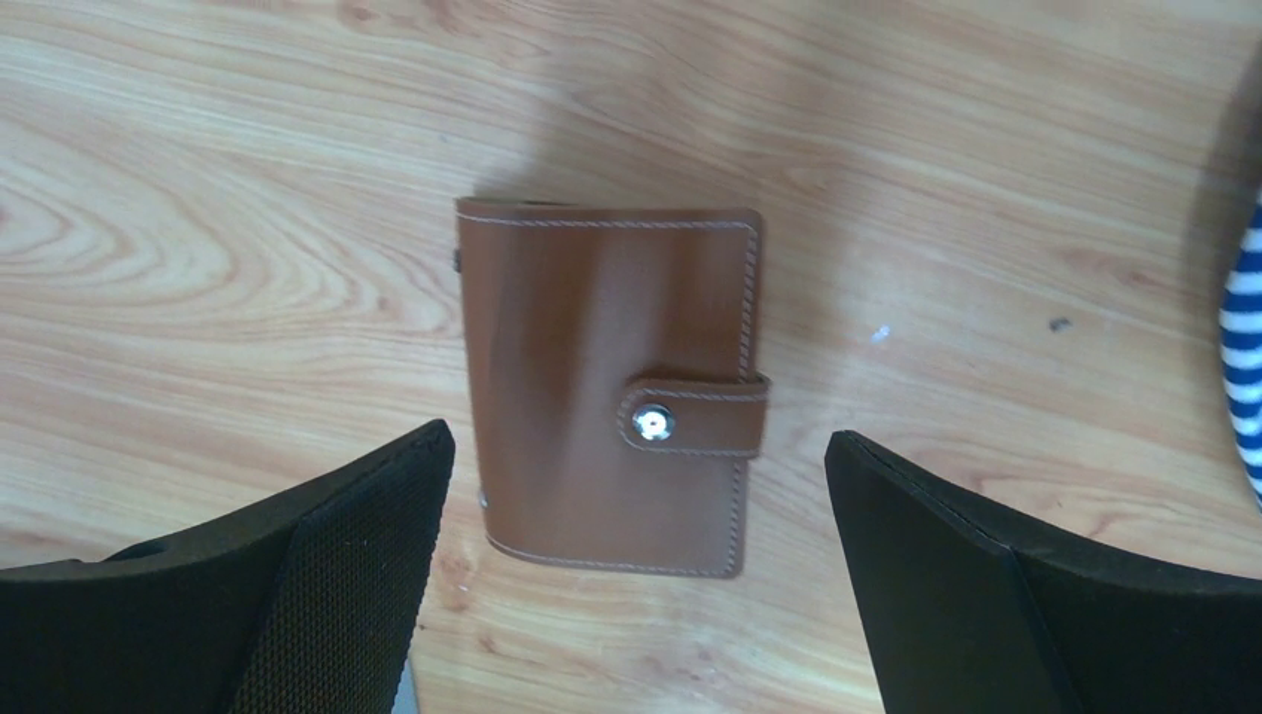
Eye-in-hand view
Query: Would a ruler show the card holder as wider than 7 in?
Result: No.
